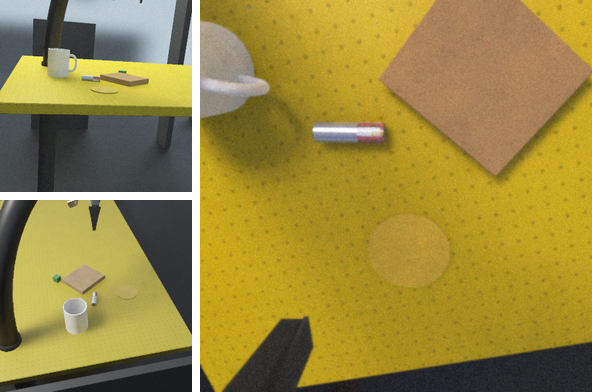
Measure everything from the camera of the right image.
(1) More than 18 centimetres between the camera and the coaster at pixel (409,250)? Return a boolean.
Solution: True
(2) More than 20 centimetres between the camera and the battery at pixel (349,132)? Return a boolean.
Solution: True
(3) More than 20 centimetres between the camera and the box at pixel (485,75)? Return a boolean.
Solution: True
